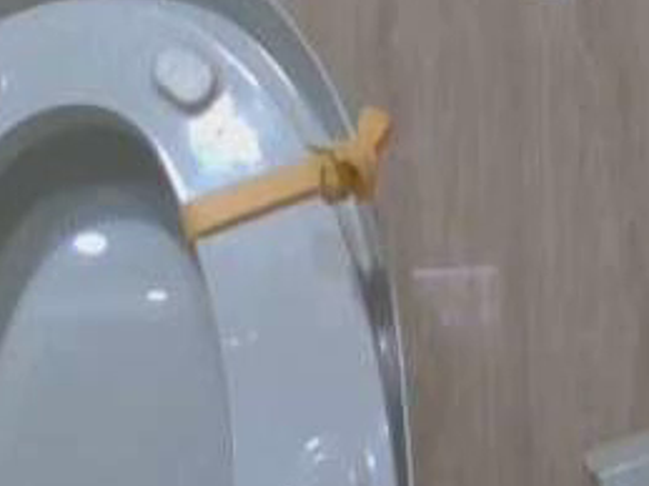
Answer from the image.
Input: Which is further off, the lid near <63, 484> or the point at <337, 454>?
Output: The lid near <63, 484>
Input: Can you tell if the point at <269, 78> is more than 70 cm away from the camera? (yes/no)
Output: No
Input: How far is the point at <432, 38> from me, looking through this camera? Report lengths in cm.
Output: About 67.0 cm
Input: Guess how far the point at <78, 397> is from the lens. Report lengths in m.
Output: About 0.485 m
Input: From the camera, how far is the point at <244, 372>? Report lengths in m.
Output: About 0.400 m
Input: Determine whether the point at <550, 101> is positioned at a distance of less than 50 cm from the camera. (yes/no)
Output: No
